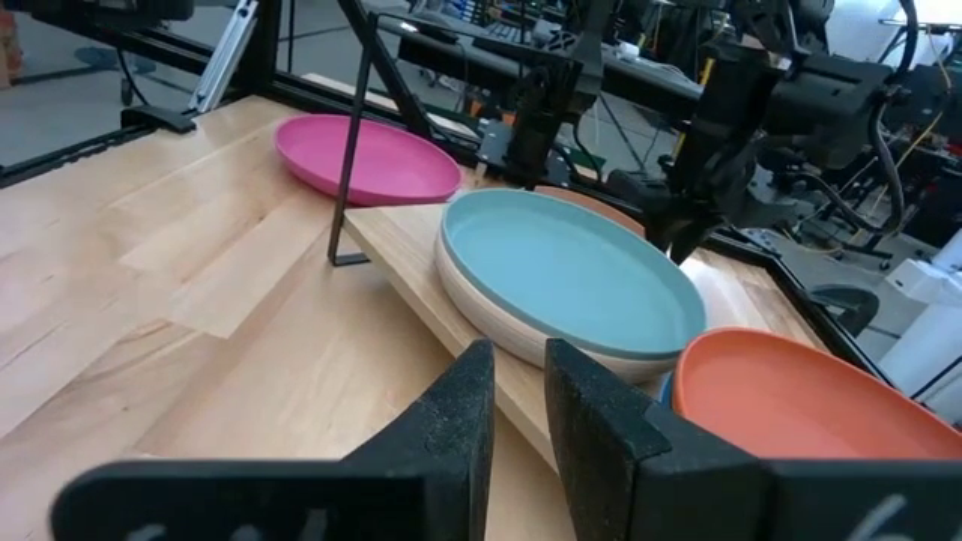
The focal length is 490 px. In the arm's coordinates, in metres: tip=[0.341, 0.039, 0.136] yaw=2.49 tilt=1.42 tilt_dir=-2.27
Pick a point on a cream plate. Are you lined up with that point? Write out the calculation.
Cream plate: at (496, 322)
Going straight down, the gripper lands: below the image
Offset right in the image ≈ 0.025 m
Offset up in the image ≈ 0.132 m
Image right, in the arm's axes = (cos(yaw), sin(yaw)) = (cos(2.49), sin(2.49)) = (-0.795, 0.606)
Image up, in the arm's axes = (-sin(yaw), cos(yaw)) = (-0.606, -0.795)
Move = offset right × image right + offset up × image up = 0.025 × (-0.795, 0.606) + 0.132 × (-0.606, -0.795) = (-0.100, -0.090) m
Target = tip + move = (0.341, 0.039) + (-0.100, -0.090) = (0.241, -0.051) m
Distance to move = √((-0.100)² + (-0.090)²) = 0.135 m
Lined up (within 0.02 m)? 0.135 ≥ 0.02, so no
